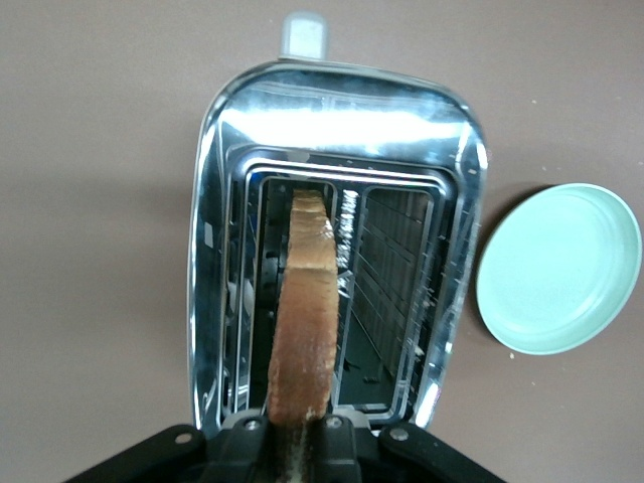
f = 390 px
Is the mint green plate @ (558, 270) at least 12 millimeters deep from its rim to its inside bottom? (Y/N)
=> Y
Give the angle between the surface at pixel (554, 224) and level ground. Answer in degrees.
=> 6°
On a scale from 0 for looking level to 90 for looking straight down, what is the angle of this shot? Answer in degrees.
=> 72°
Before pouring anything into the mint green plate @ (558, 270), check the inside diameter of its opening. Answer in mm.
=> 184 millimeters
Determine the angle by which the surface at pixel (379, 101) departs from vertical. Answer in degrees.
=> 84°
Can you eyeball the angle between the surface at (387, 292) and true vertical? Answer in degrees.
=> 38°
